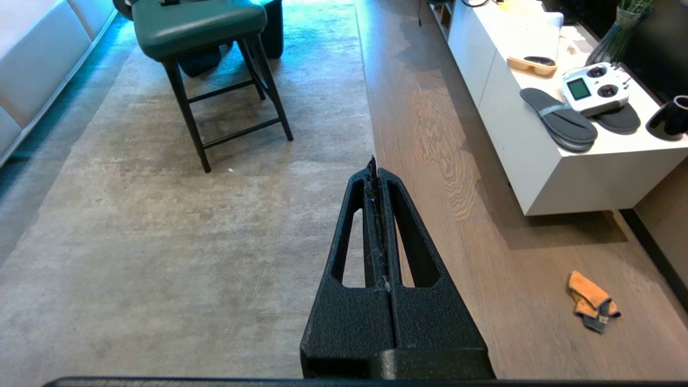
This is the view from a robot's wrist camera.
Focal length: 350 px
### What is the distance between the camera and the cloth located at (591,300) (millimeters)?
1076

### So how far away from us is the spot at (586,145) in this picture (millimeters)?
960

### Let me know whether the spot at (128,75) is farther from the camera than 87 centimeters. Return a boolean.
True

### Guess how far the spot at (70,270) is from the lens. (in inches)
50.1

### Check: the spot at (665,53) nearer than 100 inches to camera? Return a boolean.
True

